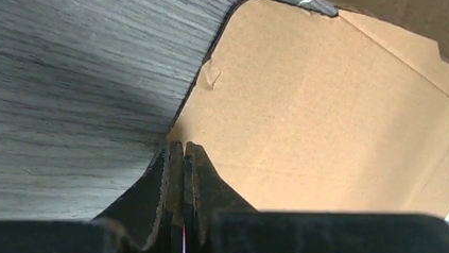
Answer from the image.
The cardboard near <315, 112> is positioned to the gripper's right.
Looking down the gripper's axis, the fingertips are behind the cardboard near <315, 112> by 4.3 centimetres.
